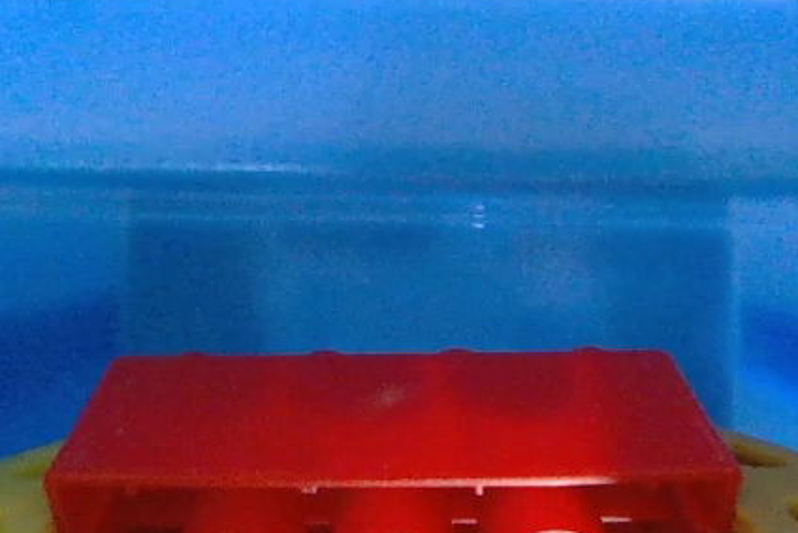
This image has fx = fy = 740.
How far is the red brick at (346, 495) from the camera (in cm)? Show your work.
Physical span ≈ 6.4 cm
Edges: (47, 495), (738, 495)
Span in pixels = 738 - 47 = 691 px
Distance from the camera = focal length × physical span / span in pixels = 740 × 6.4 / 691 = 6.9 cm
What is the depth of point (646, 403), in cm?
7.8
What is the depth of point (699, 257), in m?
0.140
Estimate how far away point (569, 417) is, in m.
0.077
